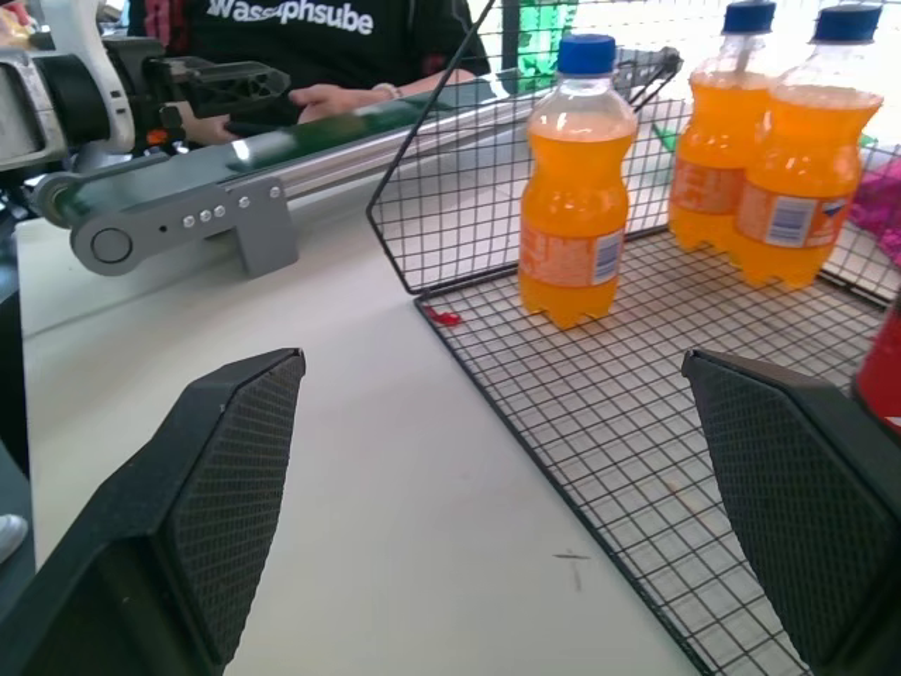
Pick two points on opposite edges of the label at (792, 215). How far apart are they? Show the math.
True size ≈ 3.0 cm
Endpoints: (789, 247), (795, 197)
Apparent size = √((795 - 789)² + (247 - 197)²) = 50 px
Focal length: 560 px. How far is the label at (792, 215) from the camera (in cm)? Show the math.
Depth = focal length · true size / apparent size = 560 · 3.0 / 50 = 33.6 cm
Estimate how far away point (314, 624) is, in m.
0.204
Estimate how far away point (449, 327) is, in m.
0.349
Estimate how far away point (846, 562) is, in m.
0.062
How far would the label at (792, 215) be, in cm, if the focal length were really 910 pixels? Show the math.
Depth = focal length · true size / apparent size = 910 · 3.0 / 50 = 54.6 cm
